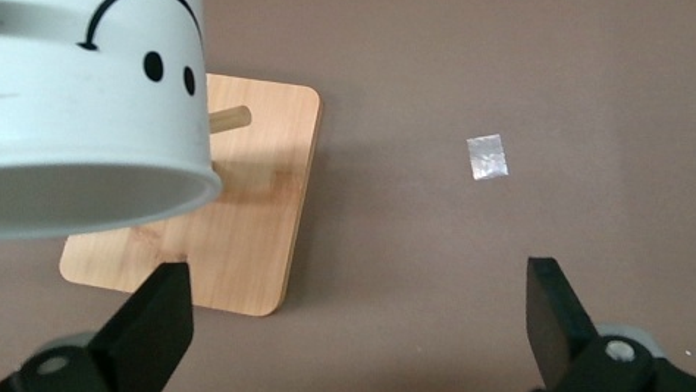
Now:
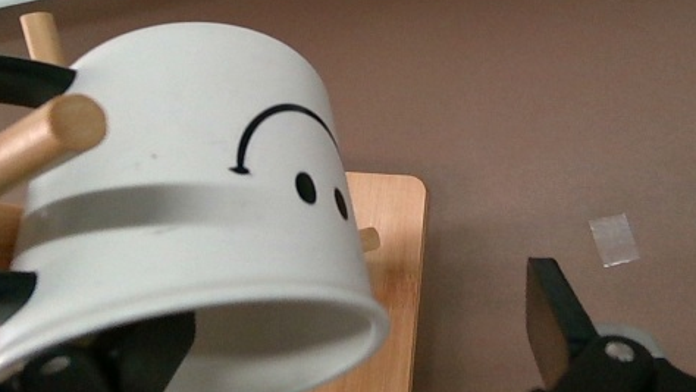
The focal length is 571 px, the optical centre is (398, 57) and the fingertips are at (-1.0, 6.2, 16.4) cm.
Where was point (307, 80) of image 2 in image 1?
out of view
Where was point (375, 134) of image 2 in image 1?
[278, 46]
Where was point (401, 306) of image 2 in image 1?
[285, 203]
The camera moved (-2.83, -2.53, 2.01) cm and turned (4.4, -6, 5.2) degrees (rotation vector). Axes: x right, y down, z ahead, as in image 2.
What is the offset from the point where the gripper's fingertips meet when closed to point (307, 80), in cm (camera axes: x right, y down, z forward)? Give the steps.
Match in image 1: out of view, so can't triangulate
Depth ≈ 17.9 cm
Right of the camera = (x - centre x) * depth / focal length = (307 - 398) * 17.9 / 571 = -2.9 cm
Down from the camera = (y - centre y) * depth / focal length = (80 - 57) * 17.9 / 571 = 0.7 cm
Offset = (right, down, depth) - fingertips = (-2.9, 0.7, 17.9) - (-1.0, 6.2, 16.4) = (-1.9, -5.5, 1.5) cm
If I closed now, would that point be between the fingertips? no
